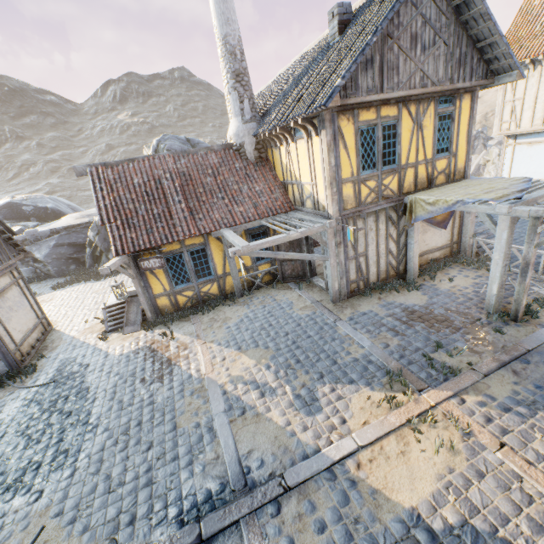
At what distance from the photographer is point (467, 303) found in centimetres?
816

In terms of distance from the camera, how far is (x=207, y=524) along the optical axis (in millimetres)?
4188

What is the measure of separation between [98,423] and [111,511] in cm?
230

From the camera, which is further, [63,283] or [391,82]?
[63,283]

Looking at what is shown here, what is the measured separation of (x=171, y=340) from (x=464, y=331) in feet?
28.4

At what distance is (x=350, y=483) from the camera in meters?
4.41

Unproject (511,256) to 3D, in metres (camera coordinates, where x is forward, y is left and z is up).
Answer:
(10.37, -9.12, 0.60)

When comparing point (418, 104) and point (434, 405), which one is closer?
point (434, 405)

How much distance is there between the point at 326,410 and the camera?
5703mm

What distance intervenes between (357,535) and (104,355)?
8.53 metres

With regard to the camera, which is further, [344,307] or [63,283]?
[63,283]

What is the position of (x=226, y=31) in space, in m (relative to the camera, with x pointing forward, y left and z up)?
(9.93, 1.66, 8.77)

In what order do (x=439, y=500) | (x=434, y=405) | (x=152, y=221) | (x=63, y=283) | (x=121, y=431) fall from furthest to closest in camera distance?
(x=63, y=283) > (x=152, y=221) > (x=121, y=431) > (x=434, y=405) > (x=439, y=500)

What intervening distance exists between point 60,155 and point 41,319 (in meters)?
72.9

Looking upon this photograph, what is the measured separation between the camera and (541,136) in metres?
13.0

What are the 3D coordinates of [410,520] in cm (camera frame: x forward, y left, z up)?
(386, -197, -353)

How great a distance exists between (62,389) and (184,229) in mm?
5928

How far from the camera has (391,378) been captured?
20.2 feet

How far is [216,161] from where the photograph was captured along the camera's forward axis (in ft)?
36.2

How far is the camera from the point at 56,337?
1067 centimetres

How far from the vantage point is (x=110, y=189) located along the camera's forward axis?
31.7 ft

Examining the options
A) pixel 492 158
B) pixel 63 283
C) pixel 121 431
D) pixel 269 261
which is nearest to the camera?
pixel 121 431

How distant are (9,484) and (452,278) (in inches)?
506
